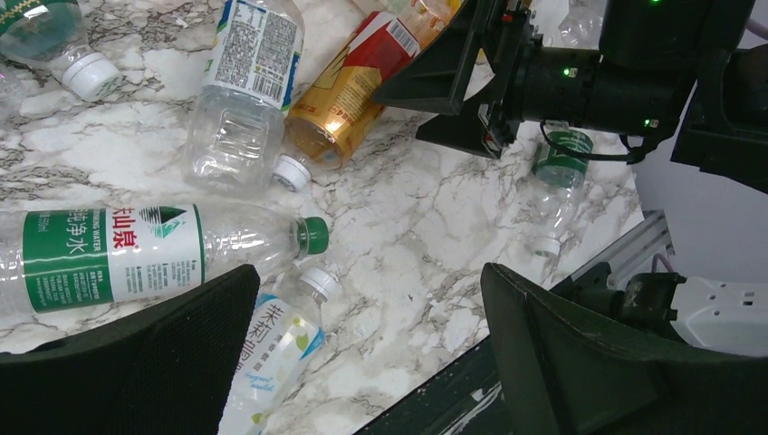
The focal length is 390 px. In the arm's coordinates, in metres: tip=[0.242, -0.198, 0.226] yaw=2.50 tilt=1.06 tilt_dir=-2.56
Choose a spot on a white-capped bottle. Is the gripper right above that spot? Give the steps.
White-capped bottle: pixel (43, 38)
Going straight down, the gripper lands at: (243, 263)
Error right in the picture ≈ -0.131 m
Error up in the picture ≈ 0.138 m
Picture right, in the arm's axes = (cos(yaw), sin(yaw)) = (cos(2.50), sin(2.50)) = (-0.801, 0.598)
Picture up, in the arm's axes = (-sin(yaw), cos(yaw)) = (-0.598, -0.801)
Move = error right * picture right + error up * picture up = -0.131 * (-0.801, 0.598) + 0.138 * (-0.598, -0.801) = (0.022, -0.189) m
Goal = tip + move = (0.242, -0.198) + (0.022, -0.189) = (0.264, -0.387) m
Distance to move = sqrt(0.022^2 + (-0.189)^2) = 0.190 m
Lined up (within 0.02 m)? 0.190 >= 0.02, so no
